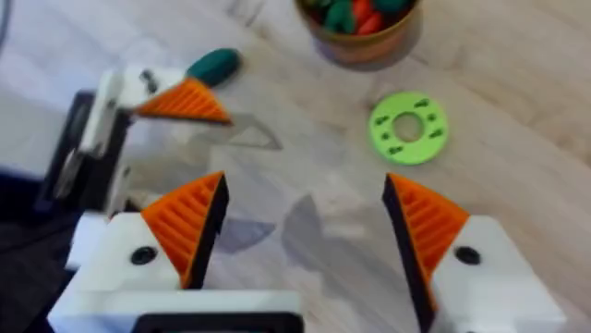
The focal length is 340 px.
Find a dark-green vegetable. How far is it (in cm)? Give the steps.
Position in the image: (214, 64)
Edge pixels: (206, 55), (225, 80)
Size in the image = √((225 − 206)² + (80 − 55)²) = 31 px
Real size ≈ 4.0 cm
Distance = focal length × real size ÷ size in the image = 340 × 4.0 ÷ 31 = 43.9 cm
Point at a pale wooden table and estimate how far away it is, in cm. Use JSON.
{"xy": [545, 120], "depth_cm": 39.4}
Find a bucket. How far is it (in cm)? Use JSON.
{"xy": [359, 33], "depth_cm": 37.0}
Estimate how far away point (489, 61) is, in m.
0.412
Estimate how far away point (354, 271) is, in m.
0.404
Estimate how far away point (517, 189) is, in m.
0.389
